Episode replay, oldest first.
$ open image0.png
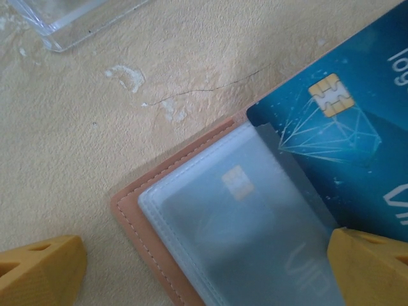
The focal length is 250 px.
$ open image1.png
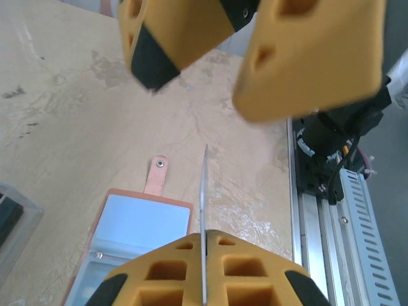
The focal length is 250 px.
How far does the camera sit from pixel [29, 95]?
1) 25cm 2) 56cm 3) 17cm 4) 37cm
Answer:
4
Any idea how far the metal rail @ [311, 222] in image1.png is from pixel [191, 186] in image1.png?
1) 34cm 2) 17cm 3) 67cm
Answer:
2
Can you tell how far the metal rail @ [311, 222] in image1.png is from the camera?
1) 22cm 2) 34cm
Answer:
2
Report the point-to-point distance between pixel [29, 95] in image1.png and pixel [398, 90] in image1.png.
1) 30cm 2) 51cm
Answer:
2
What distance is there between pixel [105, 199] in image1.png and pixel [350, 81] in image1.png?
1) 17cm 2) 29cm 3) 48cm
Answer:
2
